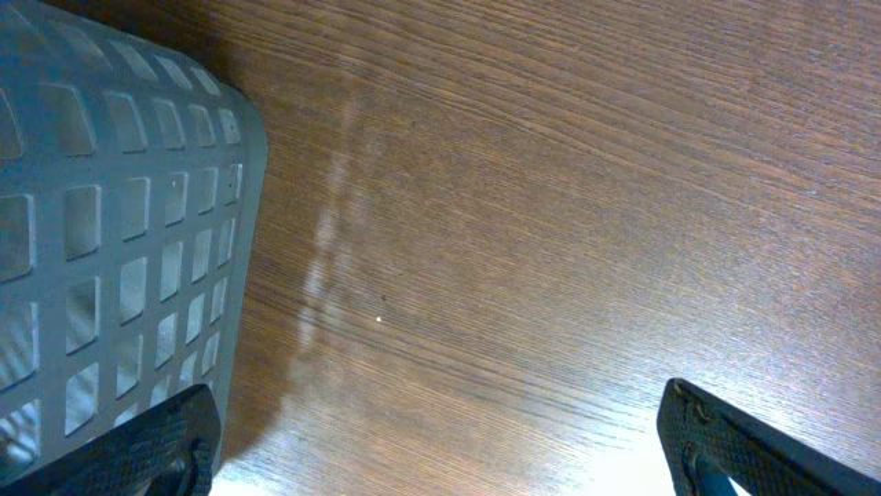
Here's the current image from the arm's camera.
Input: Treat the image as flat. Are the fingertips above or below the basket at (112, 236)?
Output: below
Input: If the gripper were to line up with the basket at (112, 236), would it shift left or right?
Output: left
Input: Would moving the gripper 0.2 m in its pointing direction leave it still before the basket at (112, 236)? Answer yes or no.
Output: no
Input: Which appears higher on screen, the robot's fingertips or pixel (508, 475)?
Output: the robot's fingertips
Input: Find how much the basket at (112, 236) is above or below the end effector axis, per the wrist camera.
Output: up: 0.007 m
